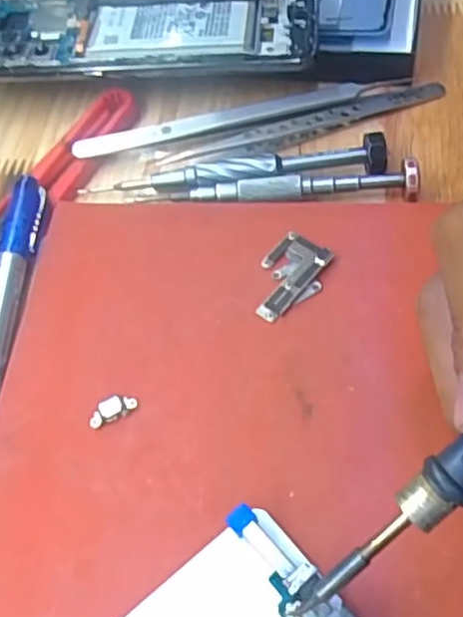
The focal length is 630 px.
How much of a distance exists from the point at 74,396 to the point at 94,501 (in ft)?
0.123

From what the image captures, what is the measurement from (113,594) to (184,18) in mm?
241

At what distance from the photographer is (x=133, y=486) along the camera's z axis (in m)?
0.199

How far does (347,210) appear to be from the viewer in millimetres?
248

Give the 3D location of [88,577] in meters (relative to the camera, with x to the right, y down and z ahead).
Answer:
(-0.042, 0.079, 0.185)

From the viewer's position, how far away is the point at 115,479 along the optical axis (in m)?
0.201

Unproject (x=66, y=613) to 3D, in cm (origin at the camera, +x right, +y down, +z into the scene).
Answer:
(-4.7, 8.7, 18.0)

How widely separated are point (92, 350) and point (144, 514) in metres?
0.063

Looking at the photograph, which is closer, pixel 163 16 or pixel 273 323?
pixel 273 323

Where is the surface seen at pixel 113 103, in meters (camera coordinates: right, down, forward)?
(-0.054, -0.094, 0.294)

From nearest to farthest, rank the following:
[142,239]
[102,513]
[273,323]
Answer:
[102,513] → [273,323] → [142,239]

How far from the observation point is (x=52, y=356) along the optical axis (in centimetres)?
22.8

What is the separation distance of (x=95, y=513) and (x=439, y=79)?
9.38 inches

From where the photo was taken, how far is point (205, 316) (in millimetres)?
230

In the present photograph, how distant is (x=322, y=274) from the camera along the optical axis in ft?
0.762

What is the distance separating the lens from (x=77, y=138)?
28.6 cm

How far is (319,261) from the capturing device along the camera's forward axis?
234 mm

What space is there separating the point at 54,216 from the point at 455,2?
0.226 meters

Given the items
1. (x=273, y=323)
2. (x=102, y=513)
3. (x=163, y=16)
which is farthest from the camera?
(x=163, y=16)

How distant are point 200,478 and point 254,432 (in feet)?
0.075

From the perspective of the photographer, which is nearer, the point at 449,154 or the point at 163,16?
the point at 449,154

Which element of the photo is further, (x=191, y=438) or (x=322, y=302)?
(x=322, y=302)

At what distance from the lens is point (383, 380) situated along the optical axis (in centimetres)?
20.8
